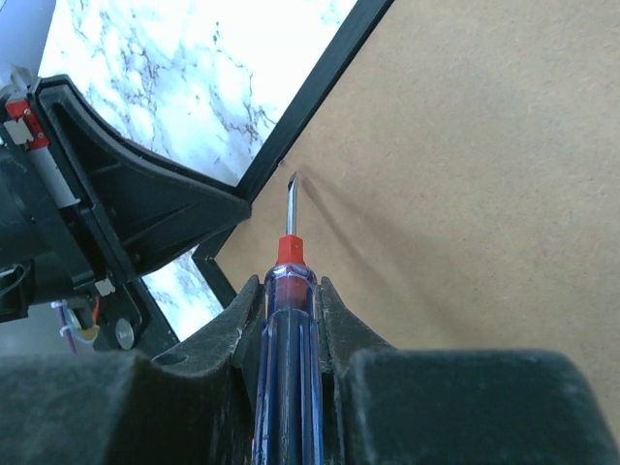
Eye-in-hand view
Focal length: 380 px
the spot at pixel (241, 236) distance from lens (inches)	10.0
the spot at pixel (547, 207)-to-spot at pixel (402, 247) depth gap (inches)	1.5
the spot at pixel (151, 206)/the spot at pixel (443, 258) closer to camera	spot at pixel (443, 258)
